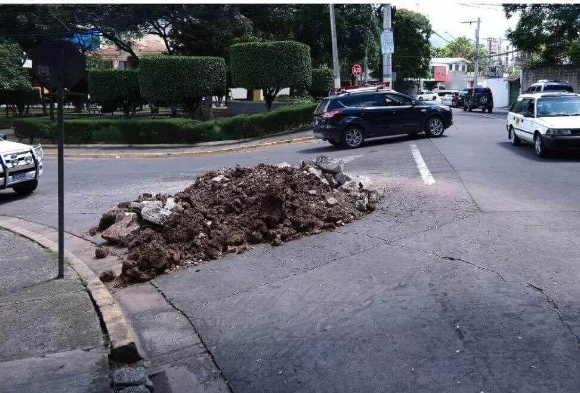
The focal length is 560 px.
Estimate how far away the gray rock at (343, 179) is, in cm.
978.1
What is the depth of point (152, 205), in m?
8.55
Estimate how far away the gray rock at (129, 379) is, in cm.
413.7
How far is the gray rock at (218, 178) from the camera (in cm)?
952.3
